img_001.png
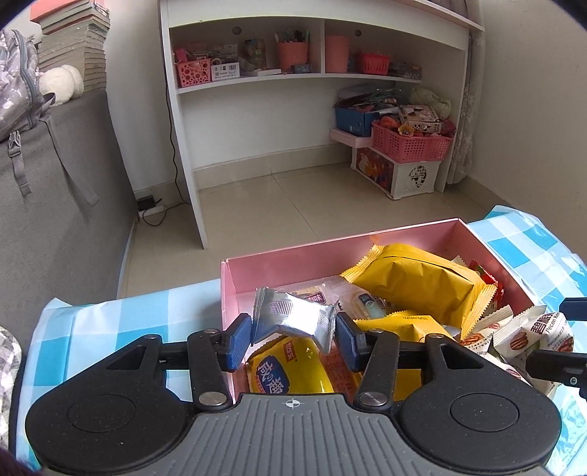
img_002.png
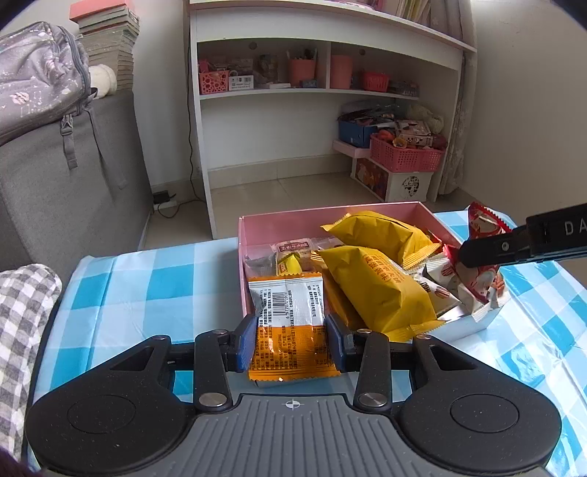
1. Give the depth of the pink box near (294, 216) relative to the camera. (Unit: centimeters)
33.6 cm
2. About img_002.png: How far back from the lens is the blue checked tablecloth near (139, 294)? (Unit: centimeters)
27.4 cm
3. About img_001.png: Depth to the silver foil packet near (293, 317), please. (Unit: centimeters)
14.1 cm
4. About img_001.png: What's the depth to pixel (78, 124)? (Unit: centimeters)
44.1 cm
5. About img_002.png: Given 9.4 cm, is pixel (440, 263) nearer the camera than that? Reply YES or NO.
NO
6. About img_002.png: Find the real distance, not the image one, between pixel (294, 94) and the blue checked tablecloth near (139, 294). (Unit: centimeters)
108.6 cm
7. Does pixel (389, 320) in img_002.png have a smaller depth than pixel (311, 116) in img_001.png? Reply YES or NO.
YES
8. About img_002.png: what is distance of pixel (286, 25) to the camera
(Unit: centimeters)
54.5 cm
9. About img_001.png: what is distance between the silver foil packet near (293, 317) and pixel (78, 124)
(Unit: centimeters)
67.9 cm
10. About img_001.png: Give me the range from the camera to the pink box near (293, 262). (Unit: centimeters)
24.3 cm
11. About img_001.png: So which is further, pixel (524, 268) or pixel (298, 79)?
Pixel (298, 79)
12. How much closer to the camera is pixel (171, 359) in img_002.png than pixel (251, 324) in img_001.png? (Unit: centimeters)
5.4 cm
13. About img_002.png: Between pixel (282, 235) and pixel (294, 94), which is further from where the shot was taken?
Pixel (294, 94)
